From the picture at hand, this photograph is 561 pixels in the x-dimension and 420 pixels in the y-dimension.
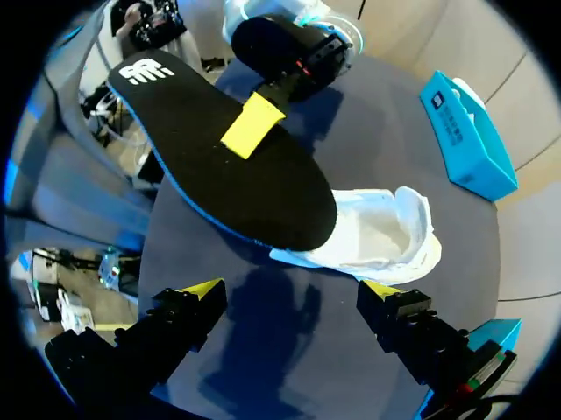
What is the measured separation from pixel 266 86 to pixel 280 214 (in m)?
0.09

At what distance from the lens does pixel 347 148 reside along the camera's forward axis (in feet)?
1.09

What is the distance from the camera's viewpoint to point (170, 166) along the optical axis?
0.09 metres

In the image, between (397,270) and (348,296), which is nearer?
(397,270)

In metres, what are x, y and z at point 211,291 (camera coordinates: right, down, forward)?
(-0.042, 0.040, 0.083)

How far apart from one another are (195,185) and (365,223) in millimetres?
229

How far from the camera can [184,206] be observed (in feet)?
0.90

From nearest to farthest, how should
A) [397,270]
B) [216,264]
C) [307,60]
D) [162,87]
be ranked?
[162,87] < [307,60] < [397,270] < [216,264]

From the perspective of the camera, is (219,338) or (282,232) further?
(219,338)

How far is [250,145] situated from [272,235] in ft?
0.20

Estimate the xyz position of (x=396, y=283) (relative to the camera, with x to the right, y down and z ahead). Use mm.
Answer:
(147, 96, 219)

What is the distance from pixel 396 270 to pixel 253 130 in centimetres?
23.5

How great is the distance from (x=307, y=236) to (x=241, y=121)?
9.5 centimetres

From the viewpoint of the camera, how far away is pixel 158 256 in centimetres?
24.7

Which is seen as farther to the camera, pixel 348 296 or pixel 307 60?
pixel 348 296

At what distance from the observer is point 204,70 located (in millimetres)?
1445

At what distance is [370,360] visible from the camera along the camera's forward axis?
22.4cm

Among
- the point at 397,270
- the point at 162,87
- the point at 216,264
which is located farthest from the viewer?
the point at 216,264

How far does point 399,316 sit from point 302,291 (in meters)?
0.21

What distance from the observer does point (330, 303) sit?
252 millimetres

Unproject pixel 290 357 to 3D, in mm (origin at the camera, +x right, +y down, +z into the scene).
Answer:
(-3, 220, 223)

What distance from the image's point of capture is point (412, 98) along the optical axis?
42.8cm

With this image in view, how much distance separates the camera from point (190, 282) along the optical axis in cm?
24.3
